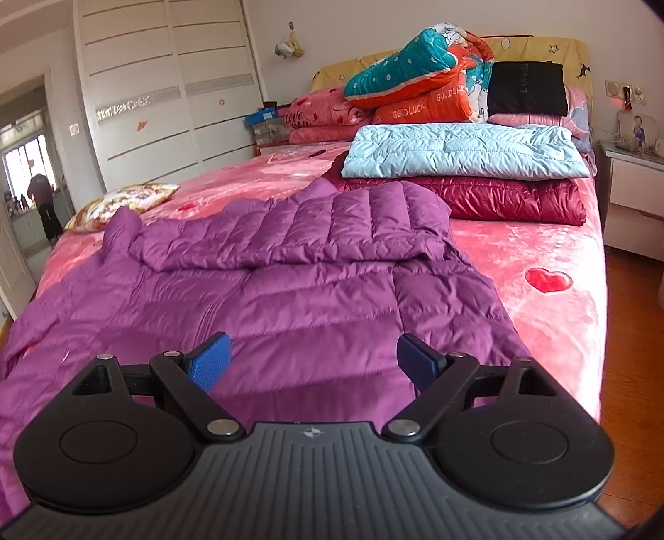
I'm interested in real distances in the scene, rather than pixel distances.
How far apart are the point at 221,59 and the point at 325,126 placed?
1548mm

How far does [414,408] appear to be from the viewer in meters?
0.07

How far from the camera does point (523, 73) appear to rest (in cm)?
88.9

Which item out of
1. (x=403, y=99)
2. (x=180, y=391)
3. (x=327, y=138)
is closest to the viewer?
(x=180, y=391)

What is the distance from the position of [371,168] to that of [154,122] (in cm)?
229.1

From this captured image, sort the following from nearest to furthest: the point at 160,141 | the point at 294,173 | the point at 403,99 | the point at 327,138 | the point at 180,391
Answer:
the point at 180,391
the point at 294,173
the point at 403,99
the point at 327,138
the point at 160,141

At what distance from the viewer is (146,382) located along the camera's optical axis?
7.9 cm

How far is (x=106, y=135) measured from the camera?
1.73 metres

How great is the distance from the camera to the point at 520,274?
0.29 m

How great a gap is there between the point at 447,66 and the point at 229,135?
2077 mm

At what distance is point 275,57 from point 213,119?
0.78 meters

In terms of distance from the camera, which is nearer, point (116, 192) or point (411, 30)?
point (116, 192)

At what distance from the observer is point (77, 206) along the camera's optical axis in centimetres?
204.7

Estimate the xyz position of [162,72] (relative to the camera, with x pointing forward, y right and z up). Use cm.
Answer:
(185.6, -131.7, 159.7)

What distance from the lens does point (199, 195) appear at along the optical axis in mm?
918

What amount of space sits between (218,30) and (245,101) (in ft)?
2.57

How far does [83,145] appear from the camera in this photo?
1921 mm

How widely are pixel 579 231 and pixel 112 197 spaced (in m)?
1.25

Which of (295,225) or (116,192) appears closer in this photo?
(295,225)

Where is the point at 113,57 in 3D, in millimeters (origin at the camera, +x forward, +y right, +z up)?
(1516, -1638, 1640)

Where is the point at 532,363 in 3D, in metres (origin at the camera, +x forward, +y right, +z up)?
(0.077, 0.064, -0.029)

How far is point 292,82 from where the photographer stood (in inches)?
87.86
